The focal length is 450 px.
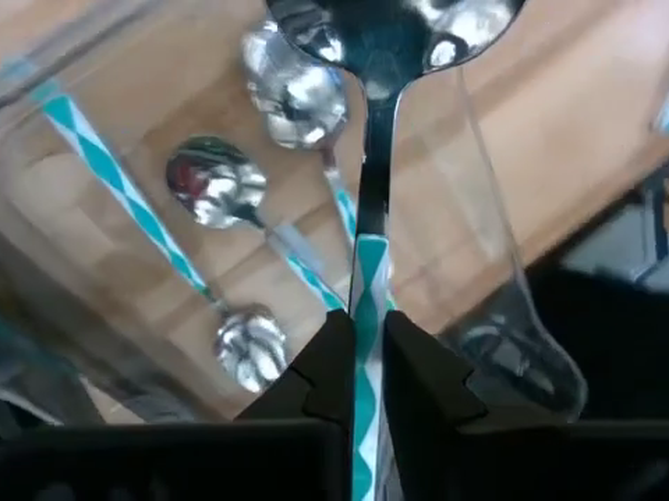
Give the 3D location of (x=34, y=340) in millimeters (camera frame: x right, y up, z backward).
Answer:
(-141, -42, -207)

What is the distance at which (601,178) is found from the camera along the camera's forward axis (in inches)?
12.72

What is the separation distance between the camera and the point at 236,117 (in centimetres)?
20.1

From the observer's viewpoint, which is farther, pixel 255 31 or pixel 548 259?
pixel 548 259

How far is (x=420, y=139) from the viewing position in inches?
9.76

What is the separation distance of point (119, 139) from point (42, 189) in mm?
37

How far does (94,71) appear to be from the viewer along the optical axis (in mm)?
173

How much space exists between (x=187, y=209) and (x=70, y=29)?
0.083 meters

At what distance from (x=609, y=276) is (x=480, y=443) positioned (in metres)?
0.387

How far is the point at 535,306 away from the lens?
0.355 m

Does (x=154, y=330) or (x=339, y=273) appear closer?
(x=154, y=330)

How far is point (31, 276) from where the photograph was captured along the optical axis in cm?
19.4

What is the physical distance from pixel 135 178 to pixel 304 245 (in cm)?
9.1

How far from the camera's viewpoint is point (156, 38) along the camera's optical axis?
17.7 cm

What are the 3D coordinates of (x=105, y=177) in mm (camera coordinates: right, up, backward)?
(-97, 31, -190)

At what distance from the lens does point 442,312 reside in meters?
0.319

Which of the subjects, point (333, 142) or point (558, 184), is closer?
point (333, 142)
